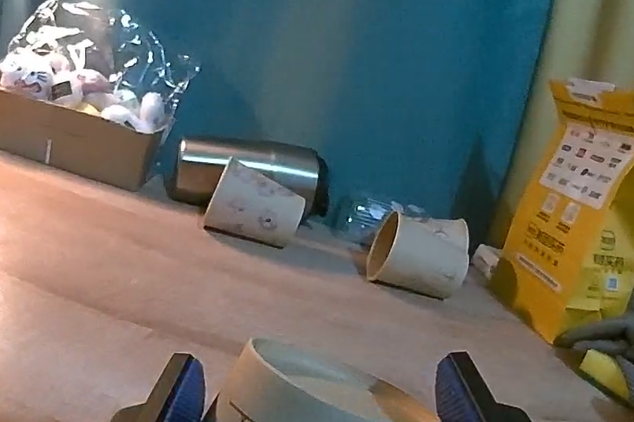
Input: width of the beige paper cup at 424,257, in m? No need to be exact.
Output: 0.07 meters.
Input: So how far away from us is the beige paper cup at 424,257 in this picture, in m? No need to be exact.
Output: 0.44 meters.
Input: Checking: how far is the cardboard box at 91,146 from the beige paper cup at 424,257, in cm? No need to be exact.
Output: 35 centimeters.
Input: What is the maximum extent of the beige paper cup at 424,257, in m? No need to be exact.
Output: 0.10 meters.
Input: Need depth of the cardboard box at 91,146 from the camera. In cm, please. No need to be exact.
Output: 46 centimeters.
